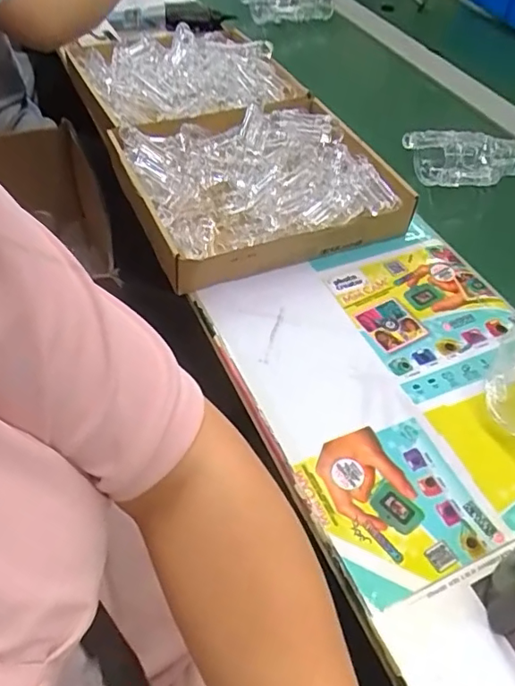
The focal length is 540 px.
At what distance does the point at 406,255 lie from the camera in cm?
67.1

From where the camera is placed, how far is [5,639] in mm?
234

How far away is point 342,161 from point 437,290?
0.214 meters

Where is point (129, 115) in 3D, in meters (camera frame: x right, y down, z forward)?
(-0.187, -0.331, 0.790)

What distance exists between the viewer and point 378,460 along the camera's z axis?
0.489 metres

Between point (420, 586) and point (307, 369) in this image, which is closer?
point (420, 586)

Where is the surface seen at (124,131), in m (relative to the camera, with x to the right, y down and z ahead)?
(-0.175, -0.278, 0.715)

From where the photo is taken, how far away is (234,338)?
56.8 cm

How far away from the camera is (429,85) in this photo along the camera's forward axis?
1.117 meters

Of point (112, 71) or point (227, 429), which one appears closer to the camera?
point (227, 429)

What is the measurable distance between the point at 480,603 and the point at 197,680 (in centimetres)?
23.2

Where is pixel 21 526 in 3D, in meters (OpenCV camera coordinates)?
(-0.104, 0.081, 0.239)

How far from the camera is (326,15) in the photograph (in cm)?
126.2

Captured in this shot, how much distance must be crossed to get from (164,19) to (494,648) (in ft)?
3.953

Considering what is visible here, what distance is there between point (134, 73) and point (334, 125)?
13.16 inches

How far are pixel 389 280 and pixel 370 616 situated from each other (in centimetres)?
37.2

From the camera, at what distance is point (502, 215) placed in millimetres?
764

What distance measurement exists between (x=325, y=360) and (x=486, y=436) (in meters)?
0.170

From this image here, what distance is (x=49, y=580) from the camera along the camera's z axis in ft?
0.811

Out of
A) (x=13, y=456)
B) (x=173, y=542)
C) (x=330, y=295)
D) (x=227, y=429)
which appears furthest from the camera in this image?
(x=330, y=295)

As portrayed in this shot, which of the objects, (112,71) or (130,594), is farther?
(112,71)

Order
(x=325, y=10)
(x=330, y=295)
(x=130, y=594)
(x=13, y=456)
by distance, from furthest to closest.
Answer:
(x=325, y=10) → (x=330, y=295) → (x=130, y=594) → (x=13, y=456)
